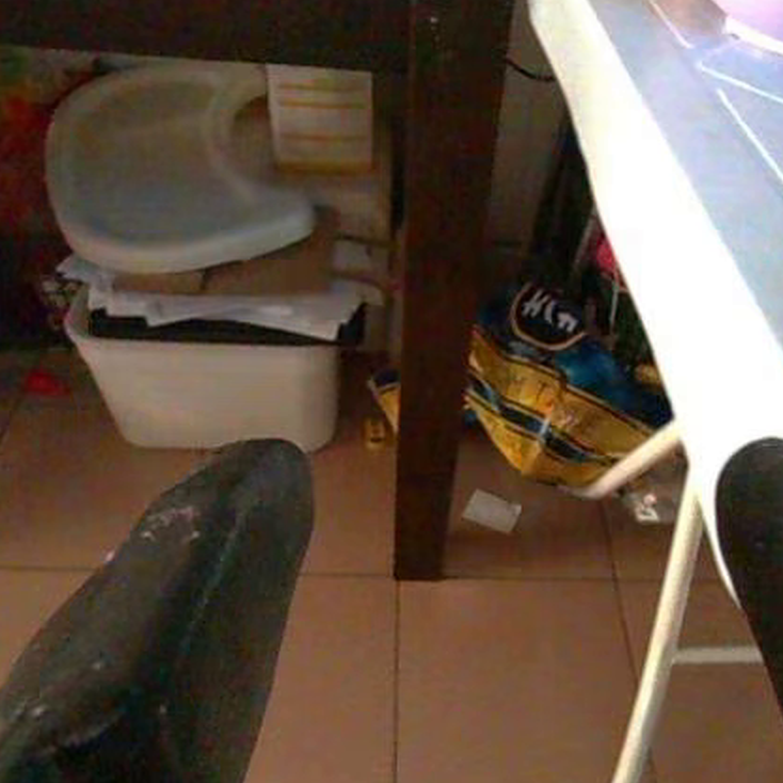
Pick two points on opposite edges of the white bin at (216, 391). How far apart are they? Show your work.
Actual span ≈ 30.1 cm
Endpoints: (89, 364), (335, 417)
Apparent span = √((335 - 89)² + (417 - 364)²) = 252 px
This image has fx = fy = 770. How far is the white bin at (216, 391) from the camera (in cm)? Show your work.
Distance from the camera = focal length × actual span / apparent span = 770 × 30.1 / 252 = 92.0 cm
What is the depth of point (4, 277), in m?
1.061
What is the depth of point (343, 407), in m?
1.079
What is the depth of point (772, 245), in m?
0.208
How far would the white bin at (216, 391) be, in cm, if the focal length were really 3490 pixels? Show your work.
Distance from the camera = focal length × actual span / apparent span = 3490 × 30.1 / 252 = 416.9 cm
